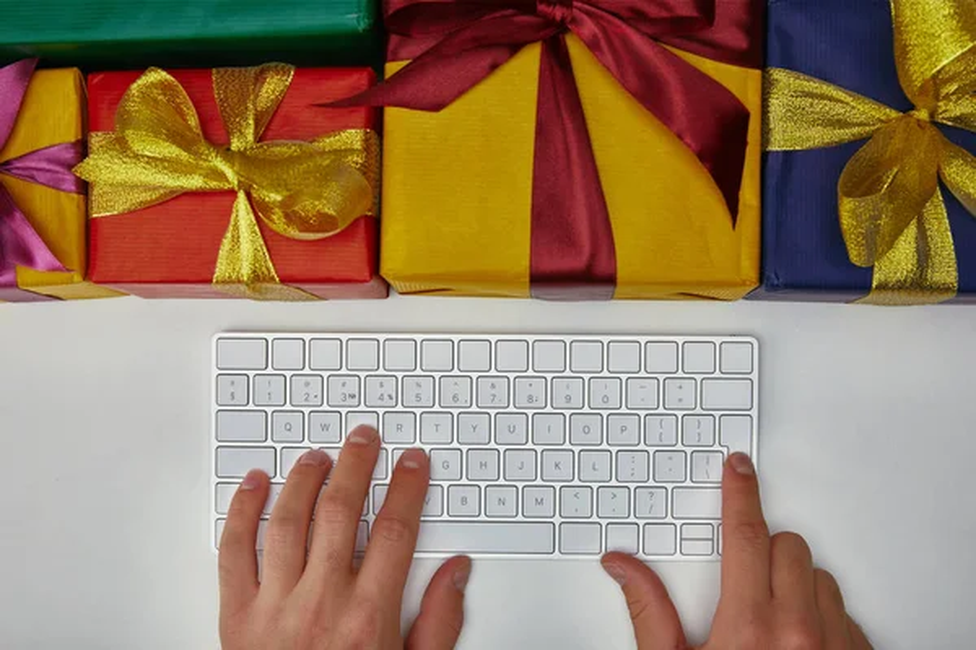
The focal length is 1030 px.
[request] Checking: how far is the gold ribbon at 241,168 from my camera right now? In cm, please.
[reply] Approximately 46.7cm.
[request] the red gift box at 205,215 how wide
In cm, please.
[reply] 14.5cm, roughly.
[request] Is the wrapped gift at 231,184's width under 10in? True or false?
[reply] true
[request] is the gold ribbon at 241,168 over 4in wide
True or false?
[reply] true
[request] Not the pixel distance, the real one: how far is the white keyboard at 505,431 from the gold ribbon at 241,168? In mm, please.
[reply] About 187mm.
